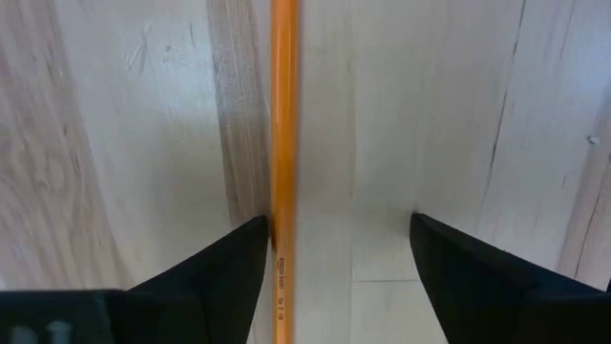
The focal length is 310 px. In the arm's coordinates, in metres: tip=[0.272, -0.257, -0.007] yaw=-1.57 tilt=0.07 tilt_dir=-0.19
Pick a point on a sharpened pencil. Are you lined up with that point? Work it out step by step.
Sharpened pencil: pixel (284, 172)
Going straight down, the gripper lands at: (337, 229)
Gap right in the image ~ -0.018 m
Gap up in the image ~ 0.022 m
Image right, in the arm's axes = (cos(yaw), sin(yaw)) = (cos(-1.57), sin(-1.57)) = (0.001, -1.000)
Image up, in the arm's axes = (-sin(yaw), cos(yaw)) = (1.000, 0.001)
Move = gap right * image right + gap up * image up = -0.018 * (0.001, -1.000) + 0.022 * (1.000, 0.001) = (0.022, 0.018) m
New position = tip + move = (0.272, -0.257) + (0.022, 0.018) = (0.294, -0.239) m
Length of the move = sqrt(0.022**2 + 0.018**2) = 0.028 m
Lined up (within 0.02 m)? 0.028 >= 0.02, so no
